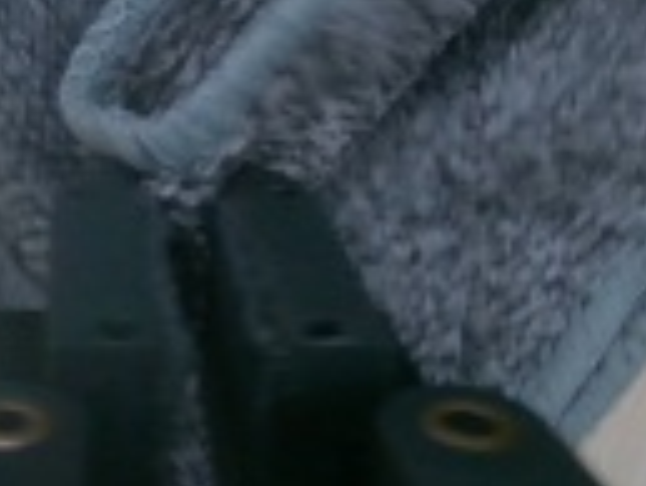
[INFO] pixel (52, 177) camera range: 100 mm
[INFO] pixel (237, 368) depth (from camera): 83 mm
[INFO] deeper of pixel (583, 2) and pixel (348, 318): pixel (583, 2)
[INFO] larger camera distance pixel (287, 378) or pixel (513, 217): pixel (513, 217)
